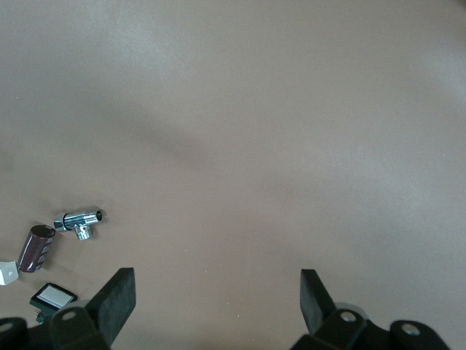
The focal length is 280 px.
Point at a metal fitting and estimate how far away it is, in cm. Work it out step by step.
Pixel: (80, 222)
Endpoints: (55, 228), (94, 224)
Size in the image = √((94 - 55)² + (228 - 224)²) = 39 px
Real size ≈ 5.0 cm
Depth = focal length · real size / size in the image = 280 · 5.0 / 39 = 35.9 cm
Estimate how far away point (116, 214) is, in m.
0.390
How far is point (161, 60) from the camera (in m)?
0.348
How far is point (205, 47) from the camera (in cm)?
34.4
